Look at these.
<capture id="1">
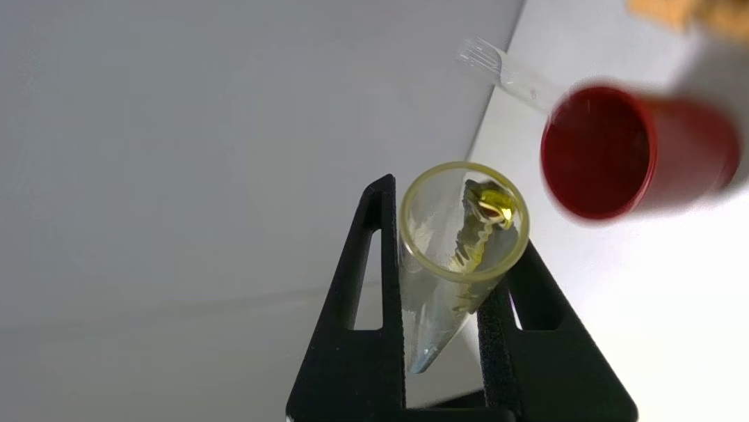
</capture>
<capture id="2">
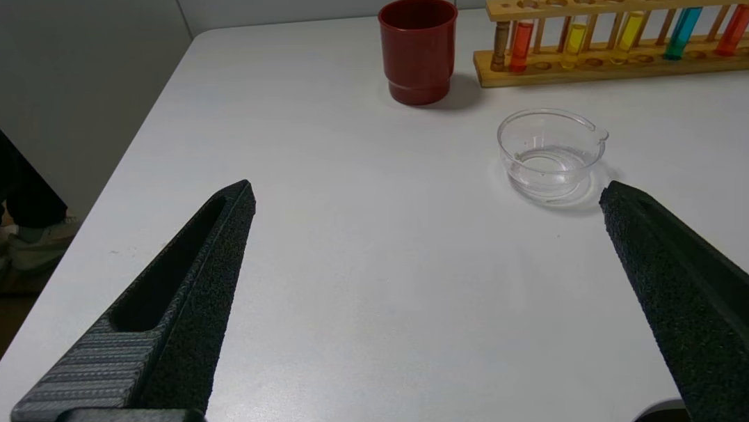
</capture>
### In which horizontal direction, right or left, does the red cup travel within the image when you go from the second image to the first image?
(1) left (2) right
(2)

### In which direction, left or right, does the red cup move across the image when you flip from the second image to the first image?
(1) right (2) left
(1)

